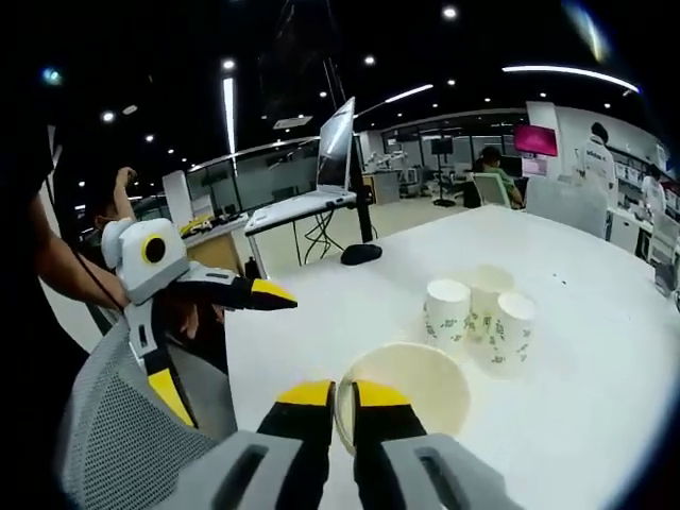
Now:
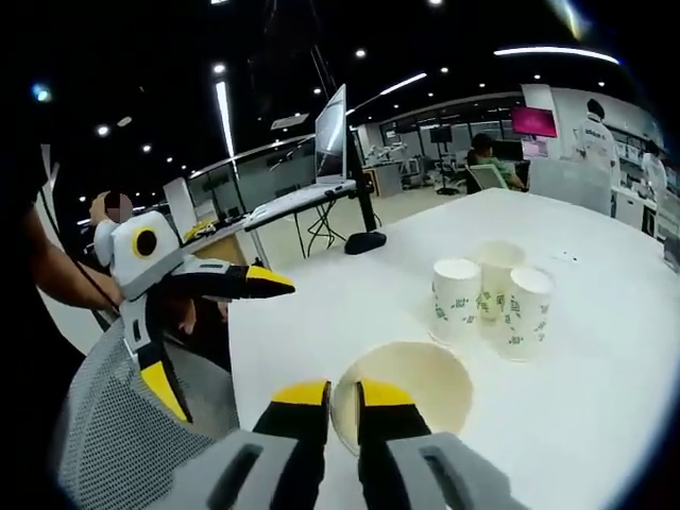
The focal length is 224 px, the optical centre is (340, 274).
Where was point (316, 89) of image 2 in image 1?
[322, 93]
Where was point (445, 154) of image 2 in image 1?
[444, 165]
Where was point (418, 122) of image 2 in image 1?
[420, 132]
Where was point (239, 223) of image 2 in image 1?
[236, 222]
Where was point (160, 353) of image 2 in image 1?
[167, 359]
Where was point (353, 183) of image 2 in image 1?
[353, 195]
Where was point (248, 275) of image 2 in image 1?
[253, 288]
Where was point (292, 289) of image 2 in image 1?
[295, 304]
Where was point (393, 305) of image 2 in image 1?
[386, 319]
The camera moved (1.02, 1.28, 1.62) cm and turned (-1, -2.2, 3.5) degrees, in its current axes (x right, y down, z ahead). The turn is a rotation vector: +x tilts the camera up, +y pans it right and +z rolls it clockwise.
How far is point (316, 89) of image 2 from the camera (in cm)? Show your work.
Same point in image 1: (322, 93)
Lens distortion: too large to triangulate
Estimated depth: about 324.7 cm
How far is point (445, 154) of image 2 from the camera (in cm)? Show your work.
Same point in image 1: (444, 165)
Lens distortion: too large to triangulate
Estimated depth: about 408.9 cm
